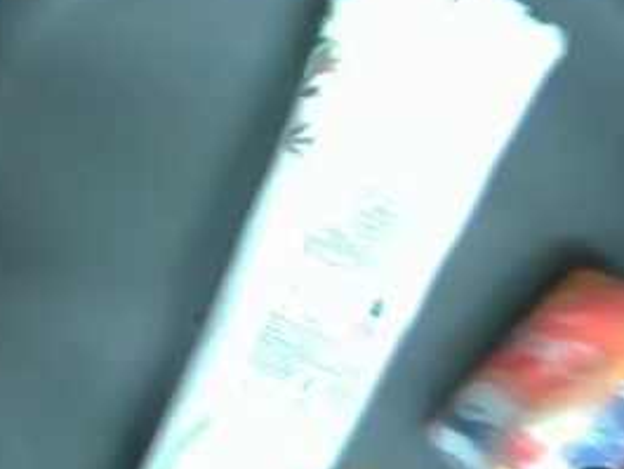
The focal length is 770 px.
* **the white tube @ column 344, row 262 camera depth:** 8.3 inches.
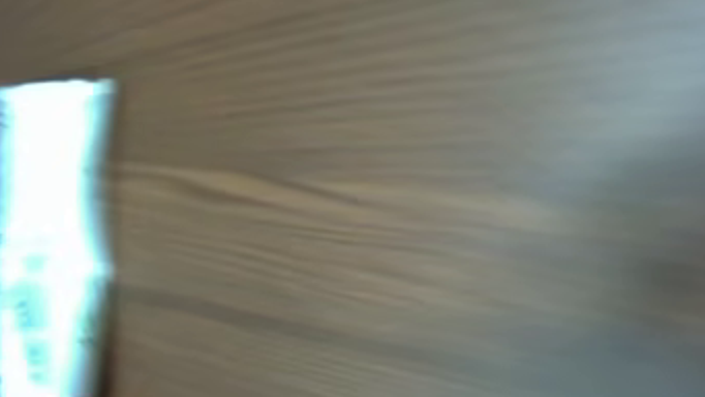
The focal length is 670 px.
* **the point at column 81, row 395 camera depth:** 15.5 inches.
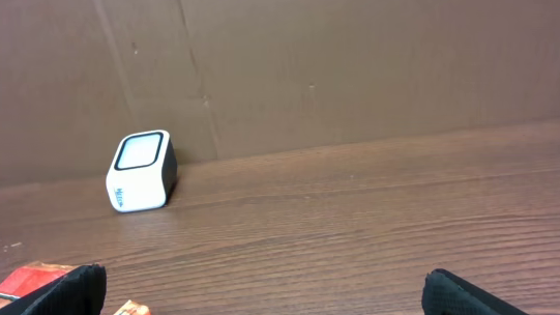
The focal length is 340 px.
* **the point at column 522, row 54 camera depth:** 22.3 inches.
